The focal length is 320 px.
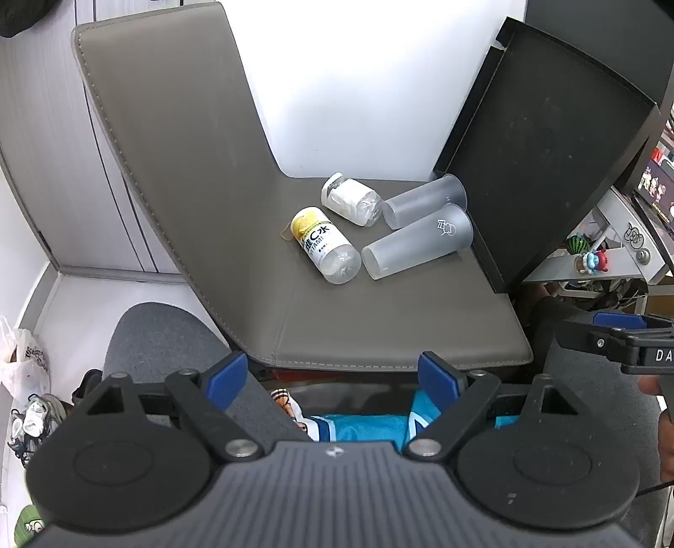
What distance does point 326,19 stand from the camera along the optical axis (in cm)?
39.6

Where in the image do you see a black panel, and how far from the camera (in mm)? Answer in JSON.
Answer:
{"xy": [544, 156], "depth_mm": 396}

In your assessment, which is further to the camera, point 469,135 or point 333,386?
point 469,135

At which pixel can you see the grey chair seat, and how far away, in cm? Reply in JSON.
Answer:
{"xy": [379, 321], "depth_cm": 43.8}

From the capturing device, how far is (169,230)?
0.797 ft

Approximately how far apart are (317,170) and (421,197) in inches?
9.46

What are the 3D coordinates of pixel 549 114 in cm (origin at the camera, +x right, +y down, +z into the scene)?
(33.6, -26.6, 36.5)

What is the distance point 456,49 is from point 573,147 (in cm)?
28.5

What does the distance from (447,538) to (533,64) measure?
0.61m

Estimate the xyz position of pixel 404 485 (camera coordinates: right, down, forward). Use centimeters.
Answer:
(1.2, 3.8, 4.9)

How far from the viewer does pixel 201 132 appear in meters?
0.30

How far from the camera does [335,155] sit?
2.051 feet

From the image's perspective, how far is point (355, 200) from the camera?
0.53 m

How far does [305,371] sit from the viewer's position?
15.26 inches

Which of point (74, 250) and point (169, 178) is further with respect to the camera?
point (74, 250)

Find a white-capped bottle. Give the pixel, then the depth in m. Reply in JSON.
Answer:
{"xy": [352, 202], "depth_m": 0.527}

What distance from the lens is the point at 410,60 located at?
463mm

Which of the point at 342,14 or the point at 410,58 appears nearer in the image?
the point at 342,14

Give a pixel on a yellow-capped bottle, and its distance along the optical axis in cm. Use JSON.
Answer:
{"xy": [324, 247], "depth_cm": 44.8}

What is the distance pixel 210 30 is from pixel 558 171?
0.53 m

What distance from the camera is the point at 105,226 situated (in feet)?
2.43
